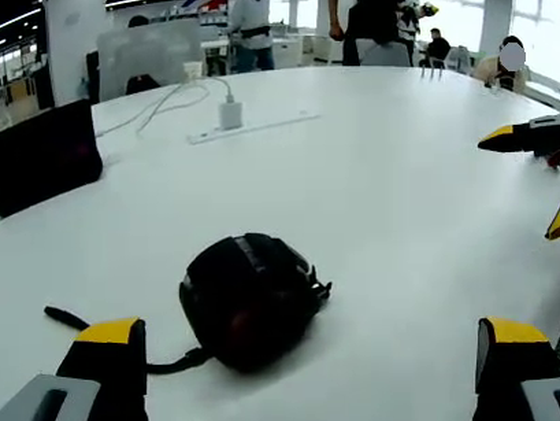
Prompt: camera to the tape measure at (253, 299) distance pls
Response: About 6.3 inches

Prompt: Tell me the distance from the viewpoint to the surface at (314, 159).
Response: About 18.1 inches

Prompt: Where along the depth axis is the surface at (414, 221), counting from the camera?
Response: About 12.8 inches

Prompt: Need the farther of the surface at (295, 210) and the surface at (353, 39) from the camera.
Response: The surface at (353, 39)

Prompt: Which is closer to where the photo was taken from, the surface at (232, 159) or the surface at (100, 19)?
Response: The surface at (232, 159)

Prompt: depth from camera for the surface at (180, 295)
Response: About 7.0 inches

